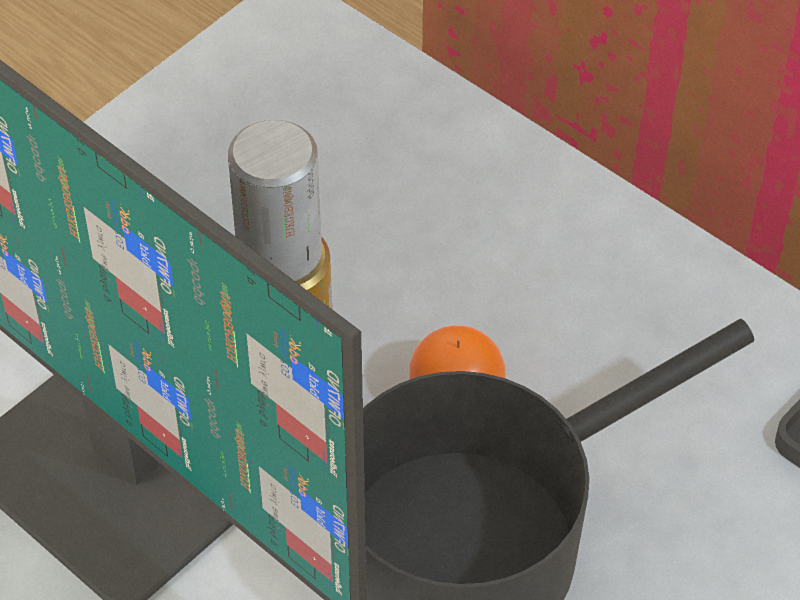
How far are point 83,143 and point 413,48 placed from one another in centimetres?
74.5

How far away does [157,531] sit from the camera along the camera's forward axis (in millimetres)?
1734

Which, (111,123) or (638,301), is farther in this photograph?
(111,123)

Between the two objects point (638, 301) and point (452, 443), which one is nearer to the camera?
point (452, 443)

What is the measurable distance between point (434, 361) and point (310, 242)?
0.701 feet

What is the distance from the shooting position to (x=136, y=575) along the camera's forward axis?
5.604 feet

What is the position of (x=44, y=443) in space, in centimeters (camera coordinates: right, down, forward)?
(-30.1, 12.2, 178.6)

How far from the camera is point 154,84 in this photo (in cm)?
205.4

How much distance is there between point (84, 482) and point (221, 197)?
33.6 centimetres

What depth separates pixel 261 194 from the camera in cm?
153.7

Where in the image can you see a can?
(277, 194)

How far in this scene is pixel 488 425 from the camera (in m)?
1.751

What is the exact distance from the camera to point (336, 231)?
1.942 meters

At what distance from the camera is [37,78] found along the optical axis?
3.021 metres

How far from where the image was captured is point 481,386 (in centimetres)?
171.2

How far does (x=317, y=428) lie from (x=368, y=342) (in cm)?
46.9

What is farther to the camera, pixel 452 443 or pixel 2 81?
pixel 452 443

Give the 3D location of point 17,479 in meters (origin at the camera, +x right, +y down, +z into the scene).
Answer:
(-0.320, 0.150, 1.764)
